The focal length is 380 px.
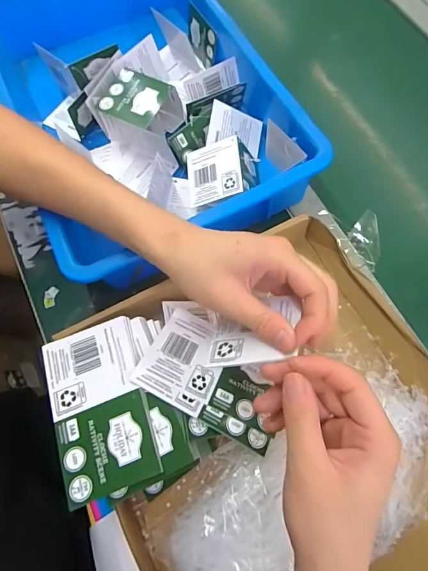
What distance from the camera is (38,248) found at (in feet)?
1.486

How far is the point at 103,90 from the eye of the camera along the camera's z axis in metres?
0.428

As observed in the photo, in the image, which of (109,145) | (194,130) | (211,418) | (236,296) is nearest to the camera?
(236,296)

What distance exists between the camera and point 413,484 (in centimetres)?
32.5

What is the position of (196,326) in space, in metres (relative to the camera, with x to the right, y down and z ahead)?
(-0.014, 0.037, 0.360)

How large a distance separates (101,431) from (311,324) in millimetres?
184

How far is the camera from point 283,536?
0.315 meters

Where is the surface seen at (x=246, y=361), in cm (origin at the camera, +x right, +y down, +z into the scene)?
(2.4, 5.2, 27.2)

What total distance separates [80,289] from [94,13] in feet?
1.307

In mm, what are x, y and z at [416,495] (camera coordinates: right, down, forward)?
(175, 180, 323)

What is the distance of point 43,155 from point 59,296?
17.2 centimetres

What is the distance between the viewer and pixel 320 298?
0.833 ft

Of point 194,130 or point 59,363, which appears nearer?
point 59,363

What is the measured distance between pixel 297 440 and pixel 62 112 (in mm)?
490

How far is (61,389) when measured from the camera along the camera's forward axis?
32.9 centimetres

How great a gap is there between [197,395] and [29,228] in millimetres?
290

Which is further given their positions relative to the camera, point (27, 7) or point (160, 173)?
point (27, 7)

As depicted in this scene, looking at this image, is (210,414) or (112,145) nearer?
(210,414)

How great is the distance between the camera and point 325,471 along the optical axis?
22.3cm

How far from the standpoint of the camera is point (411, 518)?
321 mm

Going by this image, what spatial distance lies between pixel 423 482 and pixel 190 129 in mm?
412

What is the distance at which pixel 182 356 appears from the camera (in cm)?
33.9

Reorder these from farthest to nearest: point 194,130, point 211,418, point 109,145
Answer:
point 109,145, point 194,130, point 211,418
